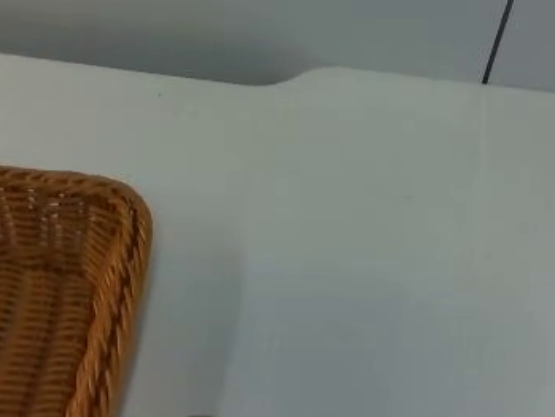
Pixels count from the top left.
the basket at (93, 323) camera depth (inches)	19.7
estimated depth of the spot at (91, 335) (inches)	19.4
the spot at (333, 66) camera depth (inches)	27.3
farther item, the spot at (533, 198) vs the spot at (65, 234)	spot at (533, 198)
